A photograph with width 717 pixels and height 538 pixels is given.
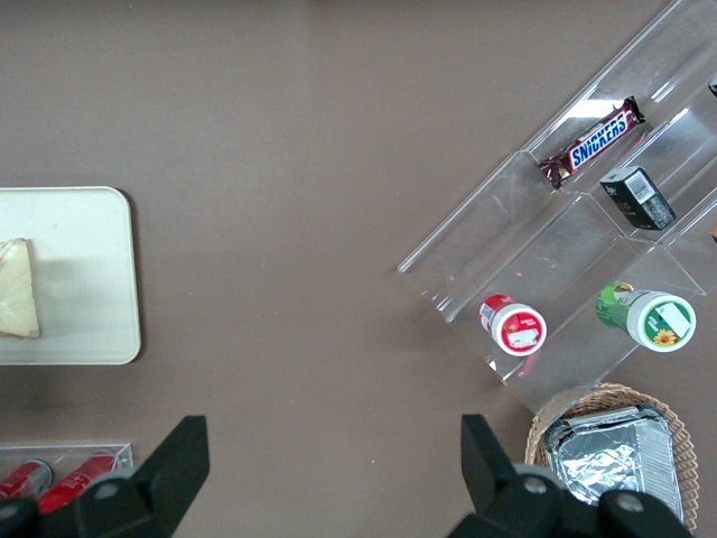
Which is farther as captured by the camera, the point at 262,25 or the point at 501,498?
the point at 262,25

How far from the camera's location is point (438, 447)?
2.111ft

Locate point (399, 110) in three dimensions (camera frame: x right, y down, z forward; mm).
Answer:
(44, -203, 580)

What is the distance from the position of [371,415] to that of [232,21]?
0.560 m

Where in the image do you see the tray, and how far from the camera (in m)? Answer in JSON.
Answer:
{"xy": [91, 269], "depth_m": 0.622}

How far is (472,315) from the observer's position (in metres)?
0.599

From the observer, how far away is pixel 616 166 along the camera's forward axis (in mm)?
557

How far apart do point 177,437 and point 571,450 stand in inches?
21.53

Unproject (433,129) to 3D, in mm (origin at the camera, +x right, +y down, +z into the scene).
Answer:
(88, -178, 582)

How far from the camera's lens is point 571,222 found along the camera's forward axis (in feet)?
1.933

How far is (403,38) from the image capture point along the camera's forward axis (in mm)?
569

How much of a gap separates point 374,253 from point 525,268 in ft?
0.670

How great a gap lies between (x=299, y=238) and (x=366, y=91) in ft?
0.695

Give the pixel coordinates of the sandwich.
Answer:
[17, 289]

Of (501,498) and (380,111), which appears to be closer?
(501,498)

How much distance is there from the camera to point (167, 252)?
2.013 ft

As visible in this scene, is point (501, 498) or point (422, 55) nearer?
point (501, 498)

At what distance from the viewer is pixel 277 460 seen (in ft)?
2.137

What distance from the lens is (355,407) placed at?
0.636m
